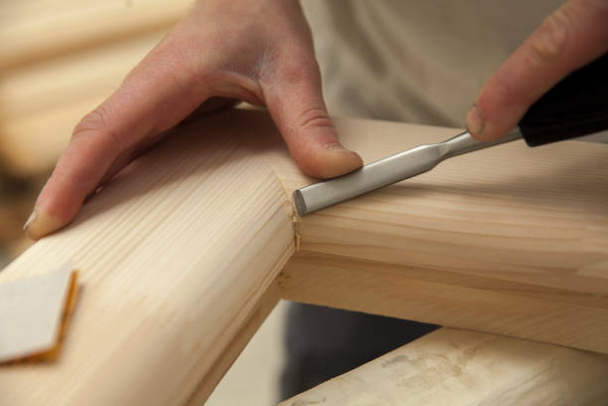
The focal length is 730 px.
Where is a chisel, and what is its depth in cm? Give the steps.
Location: (534, 128)
Edges: (296, 206), (606, 93)
Apparent size = sqrt((606 - 296)^2 + (206 - 93)^2) = 330 px
Real size: about 17.5 cm
Depth = focal length * real size / apparent size = 730 * 17.5 / 330 = 38.7 cm
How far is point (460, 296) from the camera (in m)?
0.420
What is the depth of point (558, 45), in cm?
35.7
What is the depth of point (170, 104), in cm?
46.2
